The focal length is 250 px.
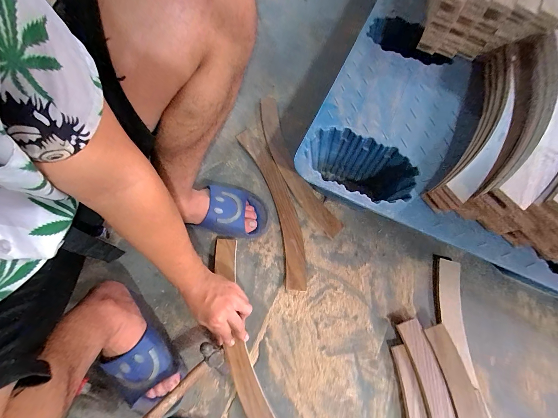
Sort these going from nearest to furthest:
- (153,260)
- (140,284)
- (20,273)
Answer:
(20,273)
(153,260)
(140,284)

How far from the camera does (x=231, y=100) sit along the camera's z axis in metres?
0.36

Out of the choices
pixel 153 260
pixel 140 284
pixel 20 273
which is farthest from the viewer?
pixel 140 284

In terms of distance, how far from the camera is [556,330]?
52.9 cm

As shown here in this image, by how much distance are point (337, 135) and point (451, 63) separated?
1.241ft

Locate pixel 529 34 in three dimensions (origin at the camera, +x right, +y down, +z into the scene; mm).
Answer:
(546, -381, 546)

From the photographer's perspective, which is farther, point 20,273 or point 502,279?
point 502,279

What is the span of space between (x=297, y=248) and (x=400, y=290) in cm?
24.6

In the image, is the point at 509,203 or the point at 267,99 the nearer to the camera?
the point at 509,203

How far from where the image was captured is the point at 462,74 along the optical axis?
0.60 metres

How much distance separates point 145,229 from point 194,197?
8.44 inches

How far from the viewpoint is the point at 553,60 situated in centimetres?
46.8

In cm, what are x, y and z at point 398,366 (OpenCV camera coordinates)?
(24.0, 31.7, 50.4)

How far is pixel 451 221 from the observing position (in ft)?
1.52

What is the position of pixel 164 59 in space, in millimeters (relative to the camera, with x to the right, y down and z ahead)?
(-118, -155, 258)

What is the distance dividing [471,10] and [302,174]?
51.8 cm

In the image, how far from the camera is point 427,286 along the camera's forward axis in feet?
1.85

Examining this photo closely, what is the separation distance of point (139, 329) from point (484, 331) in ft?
2.29

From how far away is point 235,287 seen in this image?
0.50 metres

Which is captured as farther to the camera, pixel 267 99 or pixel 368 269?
pixel 267 99

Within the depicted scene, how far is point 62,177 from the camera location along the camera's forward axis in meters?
0.23

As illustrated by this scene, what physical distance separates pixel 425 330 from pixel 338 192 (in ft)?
1.11

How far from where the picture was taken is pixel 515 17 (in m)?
0.54
